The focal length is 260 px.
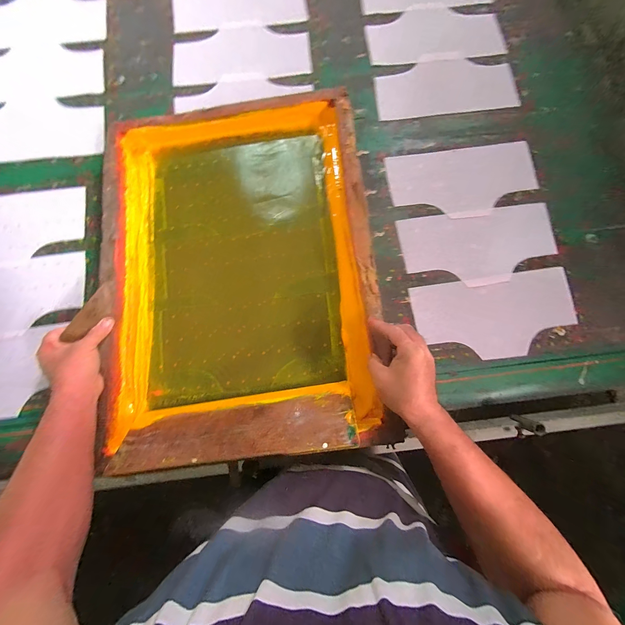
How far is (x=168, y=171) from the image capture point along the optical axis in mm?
596

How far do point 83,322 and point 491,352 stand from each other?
0.771m

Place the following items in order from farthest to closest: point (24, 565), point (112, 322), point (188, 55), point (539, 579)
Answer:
point (188, 55), point (112, 322), point (24, 565), point (539, 579)

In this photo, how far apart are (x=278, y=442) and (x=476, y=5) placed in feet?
3.810

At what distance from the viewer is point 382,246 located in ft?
1.870

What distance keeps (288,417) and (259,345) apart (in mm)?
147

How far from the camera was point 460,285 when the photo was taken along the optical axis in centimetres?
55.5

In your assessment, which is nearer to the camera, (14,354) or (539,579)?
(539,579)

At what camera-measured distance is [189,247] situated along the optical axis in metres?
0.555

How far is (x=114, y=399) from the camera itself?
19.12 inches

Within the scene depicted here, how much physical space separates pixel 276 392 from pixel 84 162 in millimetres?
709

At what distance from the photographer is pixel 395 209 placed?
1.947 feet

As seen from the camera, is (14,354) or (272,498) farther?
(14,354)

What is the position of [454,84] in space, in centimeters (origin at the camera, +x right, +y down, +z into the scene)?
(33.8, -54.2, 62.9)

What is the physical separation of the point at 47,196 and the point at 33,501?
61.0cm

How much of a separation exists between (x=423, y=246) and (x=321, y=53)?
55.3cm

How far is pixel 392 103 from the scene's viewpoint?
0.634 metres

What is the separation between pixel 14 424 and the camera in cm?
52.1

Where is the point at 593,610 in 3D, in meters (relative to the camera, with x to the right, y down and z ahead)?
(0.240, 0.255, 0.226)

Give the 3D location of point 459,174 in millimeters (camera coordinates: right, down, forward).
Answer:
(333, -313, 598)

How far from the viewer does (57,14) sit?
71.8 cm

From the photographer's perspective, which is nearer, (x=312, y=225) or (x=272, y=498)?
(x=272, y=498)

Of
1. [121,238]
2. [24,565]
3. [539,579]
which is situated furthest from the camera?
[121,238]
